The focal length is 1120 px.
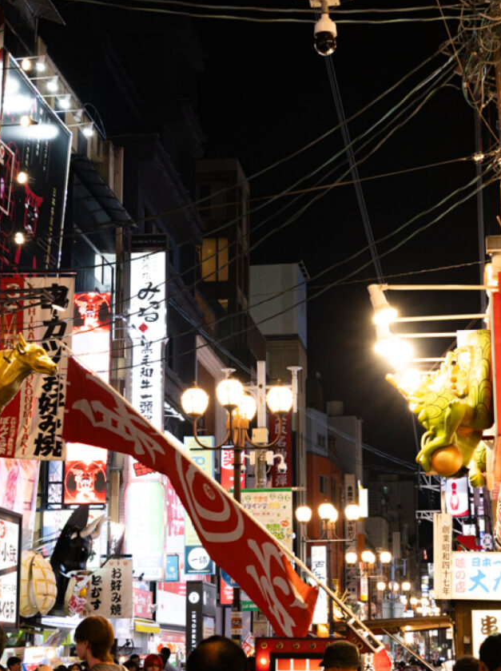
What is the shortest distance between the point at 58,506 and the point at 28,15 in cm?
1361

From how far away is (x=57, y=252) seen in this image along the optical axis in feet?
93.5

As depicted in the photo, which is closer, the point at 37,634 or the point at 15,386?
the point at 15,386

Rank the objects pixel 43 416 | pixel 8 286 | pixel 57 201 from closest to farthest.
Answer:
1. pixel 43 416
2. pixel 8 286
3. pixel 57 201

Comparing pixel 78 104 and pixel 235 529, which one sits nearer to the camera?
pixel 235 529

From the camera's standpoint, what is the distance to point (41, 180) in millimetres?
28426

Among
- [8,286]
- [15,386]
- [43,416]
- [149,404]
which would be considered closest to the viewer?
[15,386]

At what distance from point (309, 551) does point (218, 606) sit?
15.0m

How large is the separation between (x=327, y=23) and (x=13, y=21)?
21627mm

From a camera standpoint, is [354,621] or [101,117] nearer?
[354,621]

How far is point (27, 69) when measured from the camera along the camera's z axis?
30165 millimetres

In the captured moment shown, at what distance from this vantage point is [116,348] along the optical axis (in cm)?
3736

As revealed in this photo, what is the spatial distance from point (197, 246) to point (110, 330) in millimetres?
29700

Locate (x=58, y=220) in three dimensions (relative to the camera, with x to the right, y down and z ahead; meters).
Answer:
(-4.89, -2.94, 28.86)

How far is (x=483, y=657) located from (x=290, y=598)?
1.88 meters

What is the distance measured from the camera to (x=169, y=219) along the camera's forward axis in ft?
177

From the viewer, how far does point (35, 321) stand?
22.0 metres

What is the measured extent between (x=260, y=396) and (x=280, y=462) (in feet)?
39.5

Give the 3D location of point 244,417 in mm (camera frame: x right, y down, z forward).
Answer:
(-105, 1534, 20957)

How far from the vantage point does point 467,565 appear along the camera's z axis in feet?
46.9

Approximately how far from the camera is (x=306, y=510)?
1396 inches

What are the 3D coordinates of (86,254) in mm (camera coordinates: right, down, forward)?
(-5731, -2829, 39541)

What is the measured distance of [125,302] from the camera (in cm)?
3919
